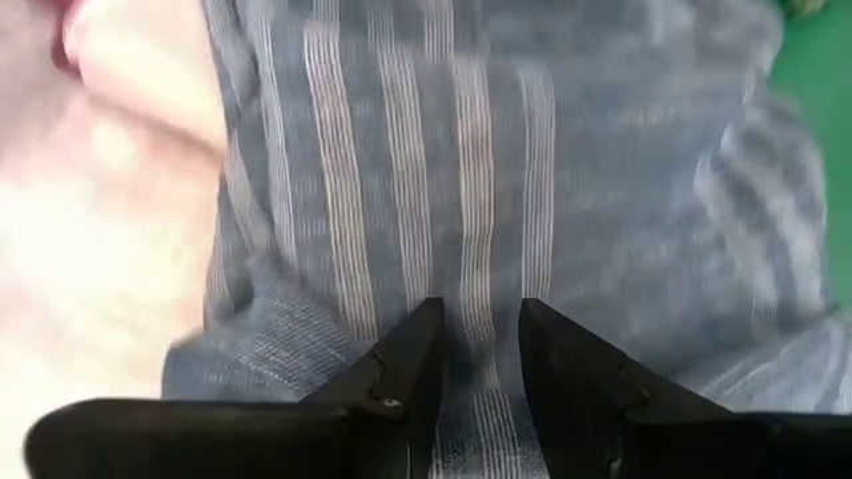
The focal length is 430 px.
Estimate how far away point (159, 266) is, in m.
0.151
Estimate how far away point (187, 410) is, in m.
0.035
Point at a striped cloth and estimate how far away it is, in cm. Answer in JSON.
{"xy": [501, 151], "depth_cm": 12.8}
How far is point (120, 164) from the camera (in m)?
0.150
